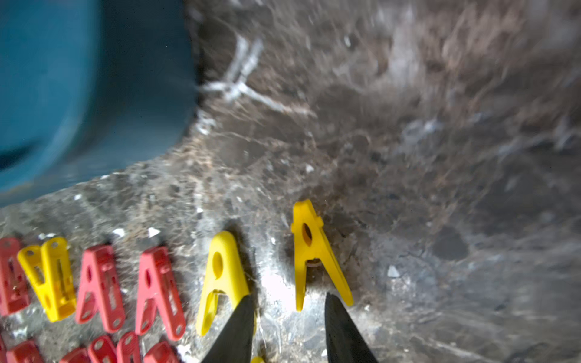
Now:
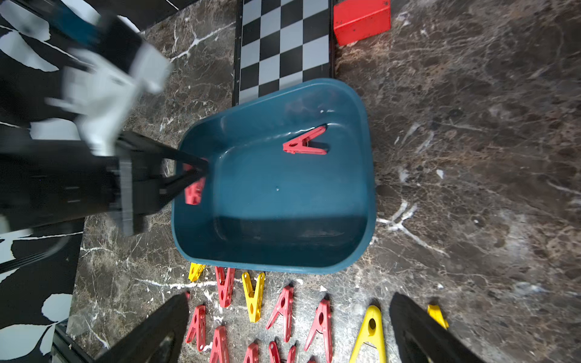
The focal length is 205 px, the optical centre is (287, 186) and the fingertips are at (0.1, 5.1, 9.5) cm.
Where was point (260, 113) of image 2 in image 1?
out of view
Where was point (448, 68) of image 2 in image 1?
out of view
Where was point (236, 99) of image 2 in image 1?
out of view
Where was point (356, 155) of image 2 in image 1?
out of view
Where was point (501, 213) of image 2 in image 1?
[380, 16]
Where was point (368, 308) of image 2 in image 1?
[214, 238]
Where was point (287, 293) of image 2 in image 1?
[92, 258]
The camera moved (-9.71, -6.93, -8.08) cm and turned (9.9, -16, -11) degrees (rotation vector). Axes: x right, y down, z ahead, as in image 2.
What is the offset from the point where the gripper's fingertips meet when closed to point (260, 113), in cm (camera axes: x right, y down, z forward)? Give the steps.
In image 1: out of view, so can't triangulate
Depth: about 23.8 cm
Right of the camera: about -3.1 cm
Down from the camera: about -7.9 cm
Offset = (right, down, depth) - fingertips = (-3.1, -7.9, 23.8) - (0.1, 5.1, 9.5) = (-3.2, -13.0, 14.3) cm
Is that point where the fingertips would close? no
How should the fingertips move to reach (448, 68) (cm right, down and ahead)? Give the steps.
In image 1: out of view, so can't triangulate
Depth: about 20.2 cm
Right of the camera: about 16.0 cm
Down from the camera: about -10.9 cm
Offset = (right, down, depth) - fingertips = (16.0, -10.9, 20.2) - (0.1, 5.1, 9.5) = (15.9, -16.0, 10.7) cm
Is that point where the fingertips would close? no
